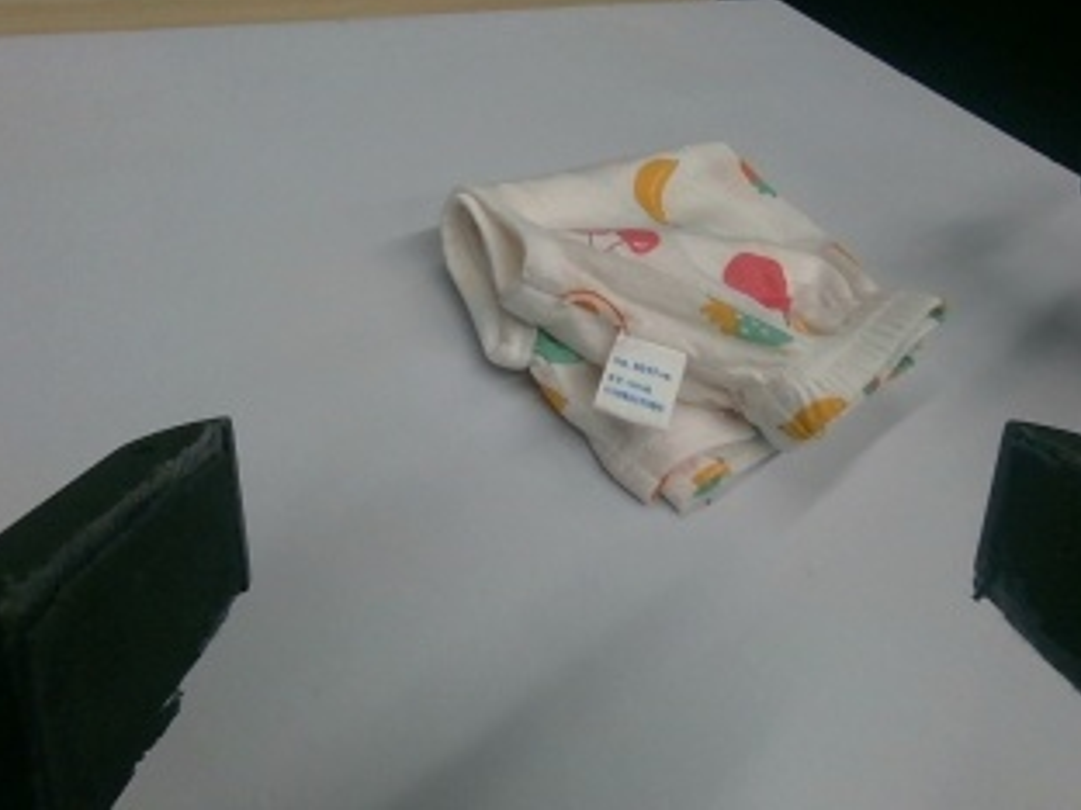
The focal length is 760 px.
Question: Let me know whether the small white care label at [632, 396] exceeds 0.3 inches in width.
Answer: Yes

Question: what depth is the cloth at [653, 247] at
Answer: 25.3 centimeters

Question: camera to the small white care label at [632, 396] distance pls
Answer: 20.1 centimeters

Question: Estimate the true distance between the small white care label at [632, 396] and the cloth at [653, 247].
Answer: 7.3 centimeters

